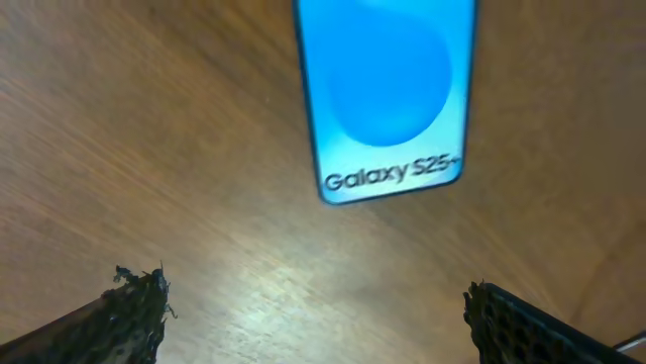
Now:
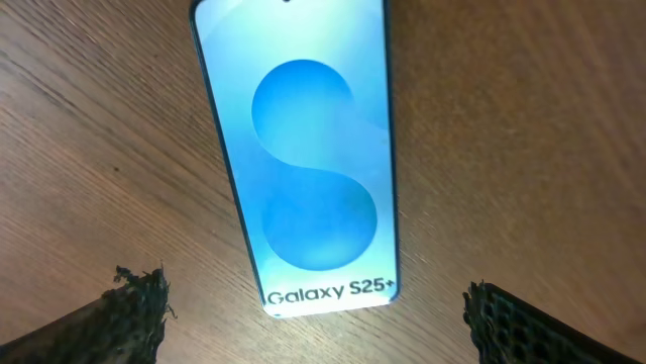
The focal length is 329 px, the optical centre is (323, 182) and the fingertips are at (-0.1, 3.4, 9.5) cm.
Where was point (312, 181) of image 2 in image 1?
[389, 30]
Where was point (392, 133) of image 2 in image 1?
out of view
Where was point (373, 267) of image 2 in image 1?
[440, 141]
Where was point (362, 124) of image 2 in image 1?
out of view
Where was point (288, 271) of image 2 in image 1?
[349, 150]
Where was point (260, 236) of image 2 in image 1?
[325, 103]
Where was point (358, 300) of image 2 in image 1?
[420, 182]
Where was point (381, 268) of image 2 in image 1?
[447, 142]
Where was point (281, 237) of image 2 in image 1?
[347, 104]
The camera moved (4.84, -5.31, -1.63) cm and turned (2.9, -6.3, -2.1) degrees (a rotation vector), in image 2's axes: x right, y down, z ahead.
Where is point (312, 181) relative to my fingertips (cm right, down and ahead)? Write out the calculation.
Same point in image 1: (389, 30)
Lens distortion: small
Without the rotation = (389, 30) rotated by (-2.9, 6.3, 2.1) degrees = (431, 49)
Shift in y = 49 − 181 = -132 px
Pixels from centre = 49 − 182 = -133 px
Depth = (focal length × move down − pixels from centre × move ahead) / shift = (329 × (-5.31) − (-133) × (-1.63)) / (-132) = (-1746.99 − 216.79) / (-132) = -1963.78 / (-132) = 14.9 cm
Right of the camera = (x − centre x) × depth / focal length = (312 − 323) × 14.9 / 329 = -0.5 cm
Down from the camera = (y − centre y) × depth / focal length = (181 − 182) × 14.9 / 329 = 0.0 cm
From the fingertips = (right, down, depth) − fingertips = (-0.5, 0.0, 14.9) − (-0.1, 3.4, 9.5) = (-0.4, -3.4, 5.4) cm
Between the fingers? no
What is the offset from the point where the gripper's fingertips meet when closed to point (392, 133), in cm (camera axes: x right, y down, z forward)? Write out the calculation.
Same point in image 1: out of view, so can't triangulate
Estimated depth ≈ 14.5 cm
Right of the camera = (x − centre x) × depth / focal length = (392 − 323) × 14.5 / 329 = 3.0 cm
Down from the camera = (y − centre y) × depth / focal length = (133 − 182) × 14.5 / 329 = -2.2 cm
From the fingertips = (right, down, depth) − fingertips = (3.0, -2.2, 14.5) − (-0.1, 3.4, 9.5) = (3.1, -5.6, 5.0) cm
Between the fingers? no
